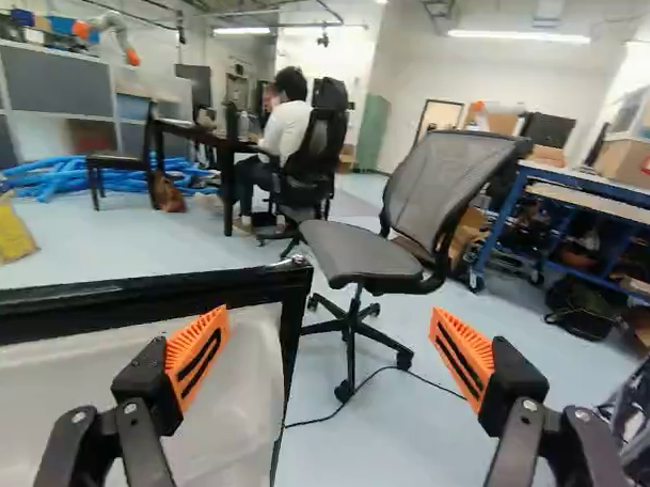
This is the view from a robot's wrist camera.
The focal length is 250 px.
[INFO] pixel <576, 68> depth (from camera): 4.70 m
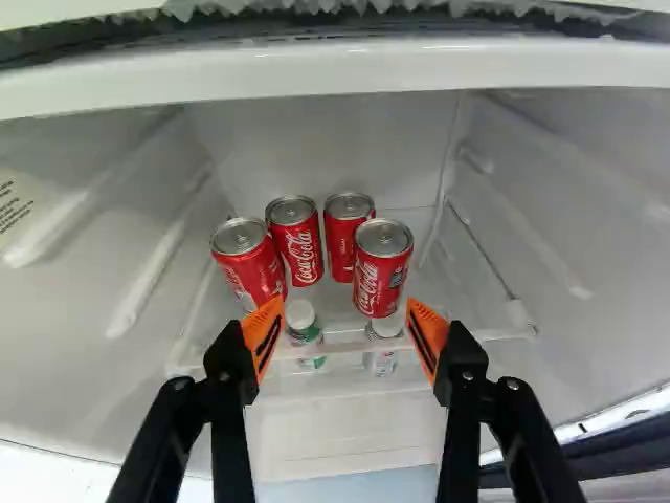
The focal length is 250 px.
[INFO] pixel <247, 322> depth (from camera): 0.15 m
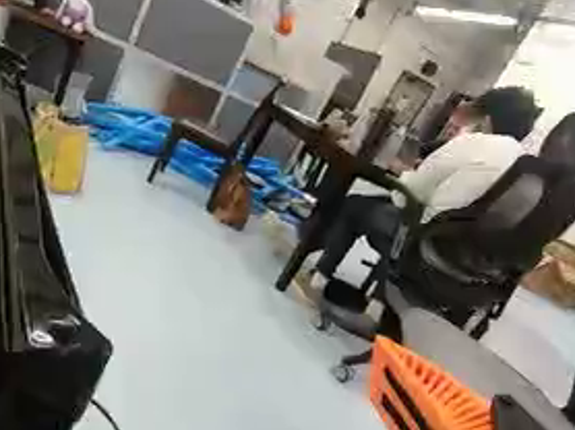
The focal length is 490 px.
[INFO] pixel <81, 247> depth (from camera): 1.96 m
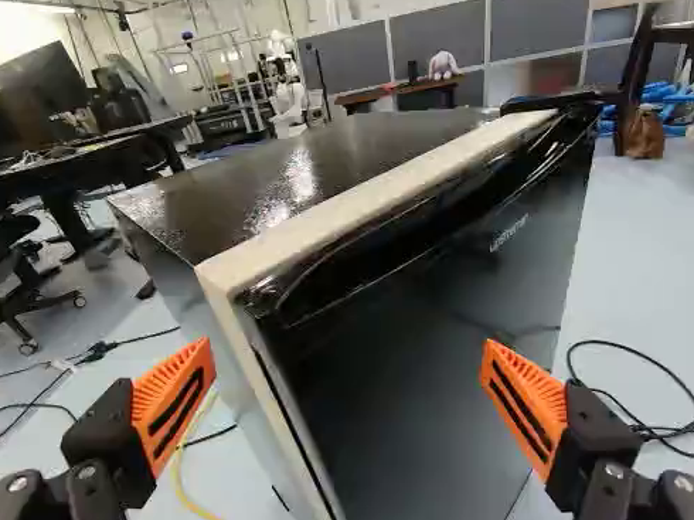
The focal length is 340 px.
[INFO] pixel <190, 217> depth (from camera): 0.30 m
